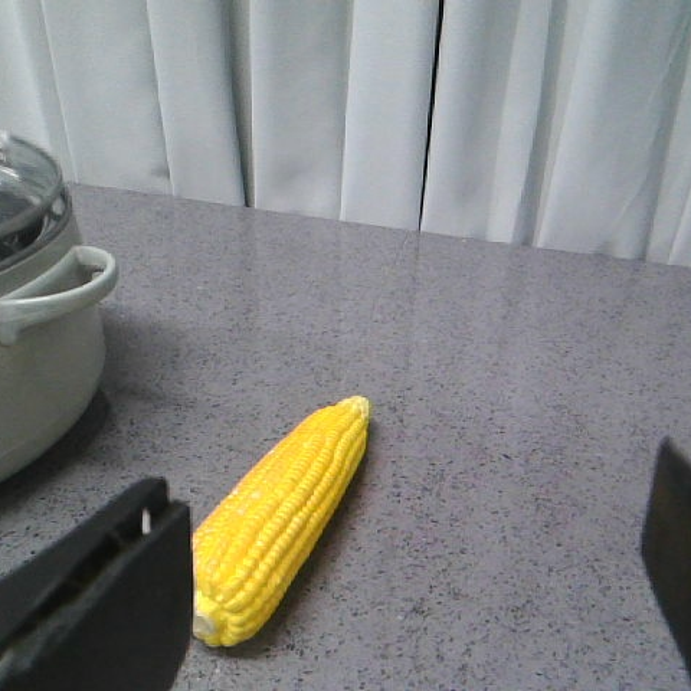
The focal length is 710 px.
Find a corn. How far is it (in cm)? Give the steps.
Location: (252, 546)
Endpoints: (233, 488), (315, 539)
Size in the image = √((315 − 233)² + (539 − 488)²) = 97 px
Actual size ≈ 4.8 cm
Distance = focal length × actual size / size in the image = 710 × 4.8 / 97 = 35.1 cm
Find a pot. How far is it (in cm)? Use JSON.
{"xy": [25, 287], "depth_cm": 35.7}
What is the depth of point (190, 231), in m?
0.732
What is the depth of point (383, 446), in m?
0.460
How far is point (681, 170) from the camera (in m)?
0.704
